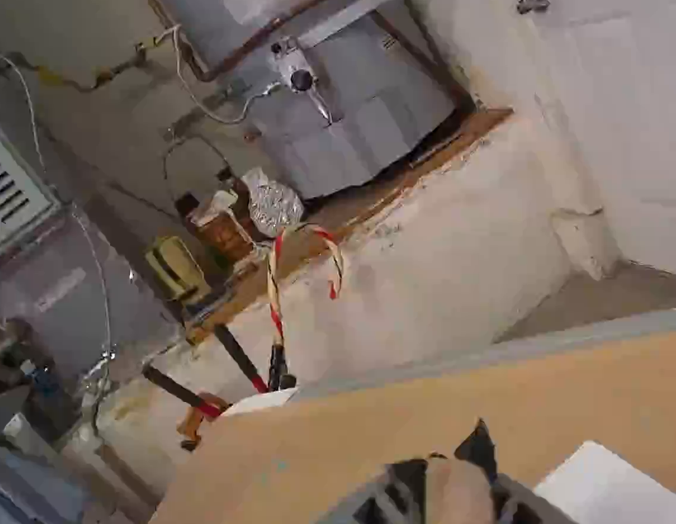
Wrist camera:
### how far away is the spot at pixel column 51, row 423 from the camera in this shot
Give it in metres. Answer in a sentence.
The distance between the lens and the spot at pixel column 51, row 423 is 1.54 metres.

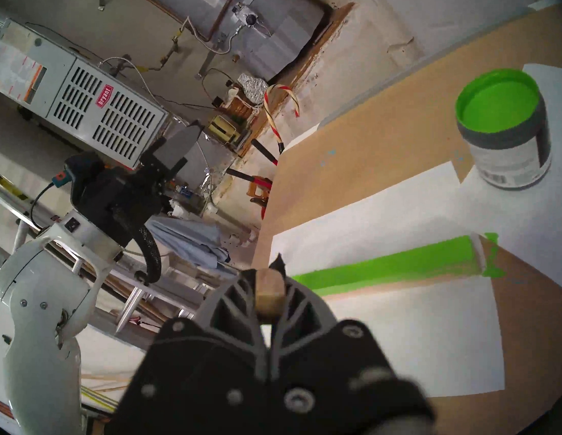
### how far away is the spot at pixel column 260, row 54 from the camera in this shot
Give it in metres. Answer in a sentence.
The distance between the lens and the spot at pixel column 260, row 54 is 1.37 metres.

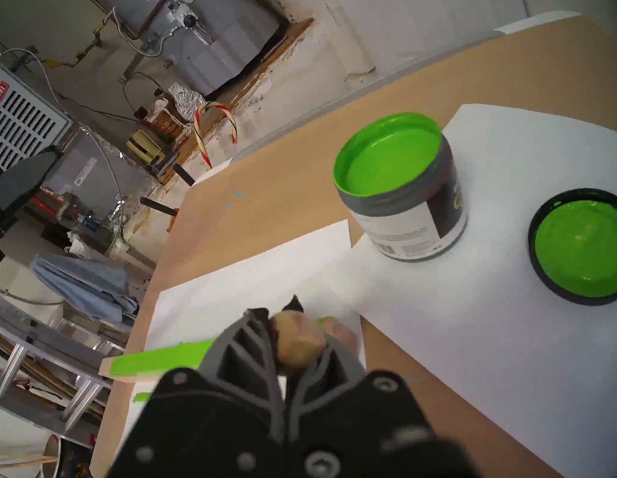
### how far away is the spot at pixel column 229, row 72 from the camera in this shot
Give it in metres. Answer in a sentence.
The distance between the lens and the spot at pixel column 229, row 72 is 1.34 metres.

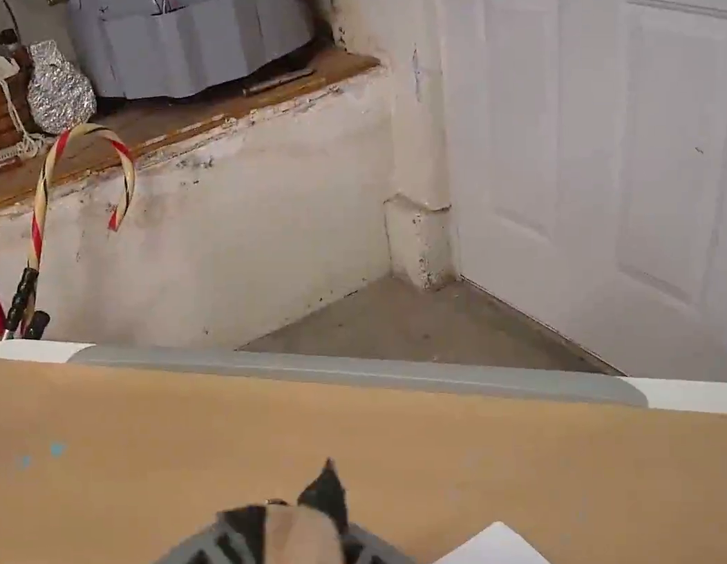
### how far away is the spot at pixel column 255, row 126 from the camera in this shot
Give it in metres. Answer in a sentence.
The distance between the lens and the spot at pixel column 255, row 126 is 1.56 metres.

